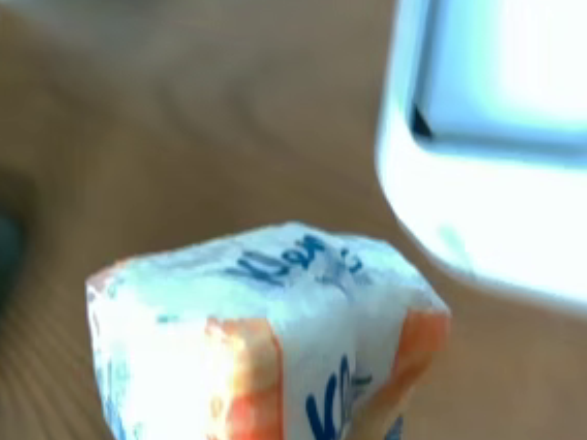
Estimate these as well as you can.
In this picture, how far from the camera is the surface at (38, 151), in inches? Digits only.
21.9
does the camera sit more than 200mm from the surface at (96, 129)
Yes
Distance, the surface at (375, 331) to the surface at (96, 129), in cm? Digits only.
45.5
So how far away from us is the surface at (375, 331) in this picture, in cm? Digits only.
8.3
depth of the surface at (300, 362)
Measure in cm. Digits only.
6.9
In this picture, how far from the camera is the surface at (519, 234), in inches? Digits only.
7.6
